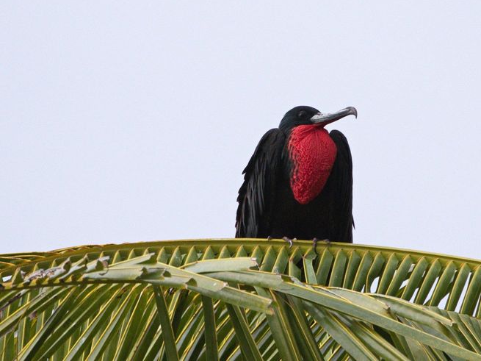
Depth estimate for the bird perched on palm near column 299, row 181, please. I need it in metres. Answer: I'd say 2.736 metres.
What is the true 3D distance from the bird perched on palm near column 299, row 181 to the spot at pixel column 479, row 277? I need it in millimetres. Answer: About 774 millimetres apart.
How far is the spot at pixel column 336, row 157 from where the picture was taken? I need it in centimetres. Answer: The spot at pixel column 336, row 157 sits about 276.8 centimetres away.
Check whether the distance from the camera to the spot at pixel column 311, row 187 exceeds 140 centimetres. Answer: yes
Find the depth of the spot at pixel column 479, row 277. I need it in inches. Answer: Looks like 80.4 inches.
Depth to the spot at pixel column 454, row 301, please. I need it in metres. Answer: It's 2.020 metres away.
